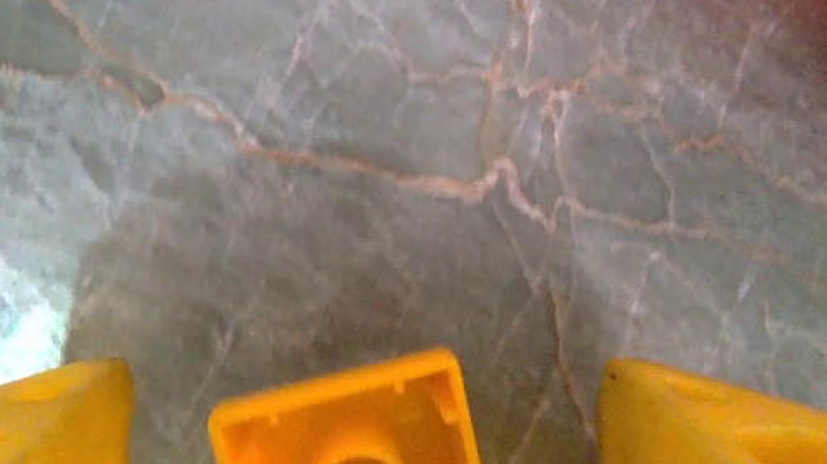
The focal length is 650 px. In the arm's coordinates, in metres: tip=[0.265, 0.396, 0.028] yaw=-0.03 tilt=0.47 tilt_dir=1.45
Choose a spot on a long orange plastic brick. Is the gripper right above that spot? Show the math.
Long orange plastic brick: at (351, 459)
Going straight down, the gripper lands at: (367, 390)
Offset right in the image ≈ -0.003 m
Offset up in the image ≈ -0.005 m
Image right, in the arm's axes = (cos(yaw), sin(yaw)) = (cos(-0.03), sin(-0.03)) = (1.000, -0.030)
Image up, in the arm's axes = (-sin(yaw), cos(yaw)) = (0.030, 1.000)
Move = offset right · image right + offset up · image up = -0.003 · (1.000, -0.030) + (-0.005) · (0.030, 1.000) = (-0.003, -0.005) m
Goal = tip + move = (0.265, 0.396) + (-0.003, -0.005) = (0.262, 0.391) m
Length of the move = √((-0.003)² + (-0.005)²) = 0.006 m
Lined up (within 0.02 m)? 0.006 < 0.02, so yes
